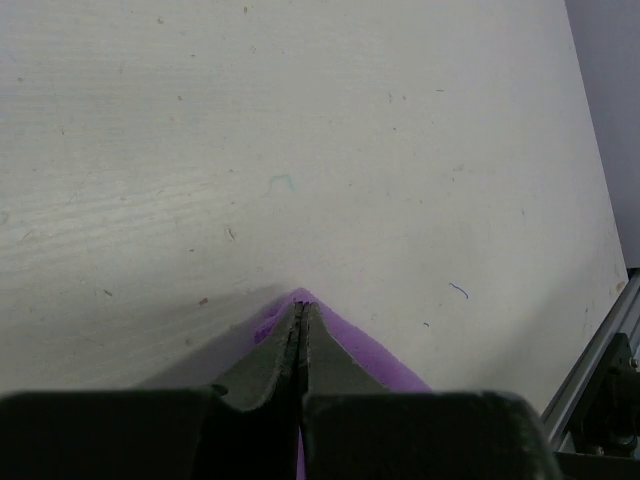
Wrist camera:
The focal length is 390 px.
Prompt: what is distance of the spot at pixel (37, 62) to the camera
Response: Around 0.124 m.

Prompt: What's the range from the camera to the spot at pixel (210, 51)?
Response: Around 0.165 m.

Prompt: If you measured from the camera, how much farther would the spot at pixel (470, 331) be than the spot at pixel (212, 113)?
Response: Around 0.105 m.

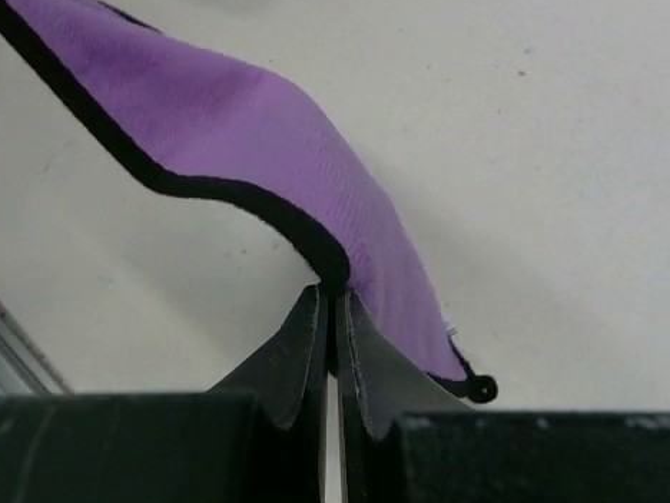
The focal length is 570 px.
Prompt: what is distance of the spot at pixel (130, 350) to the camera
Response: Around 0.495 m.

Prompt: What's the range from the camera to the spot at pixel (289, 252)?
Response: Around 0.506 m.

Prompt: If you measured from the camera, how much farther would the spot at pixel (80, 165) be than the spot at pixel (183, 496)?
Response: Around 0.528 m.

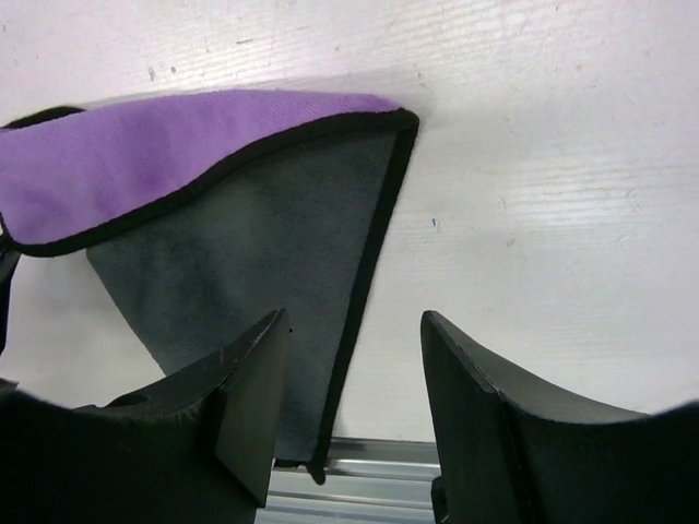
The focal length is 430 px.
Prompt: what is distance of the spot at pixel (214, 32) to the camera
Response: Around 0.229 m.

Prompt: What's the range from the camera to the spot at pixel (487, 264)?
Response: Around 0.244 m.

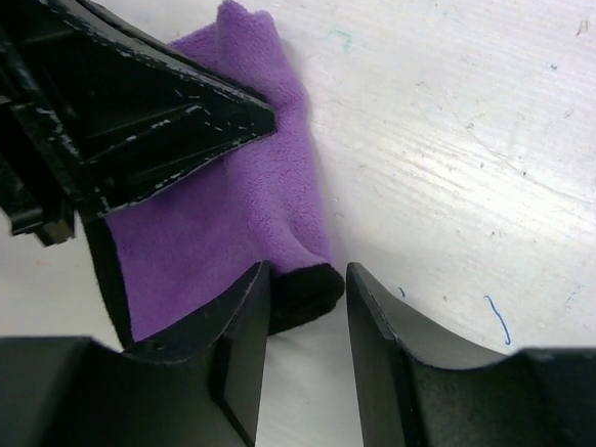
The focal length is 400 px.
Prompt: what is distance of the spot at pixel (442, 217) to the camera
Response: Around 0.184 m.

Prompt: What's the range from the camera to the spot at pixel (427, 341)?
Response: Around 0.079 m.

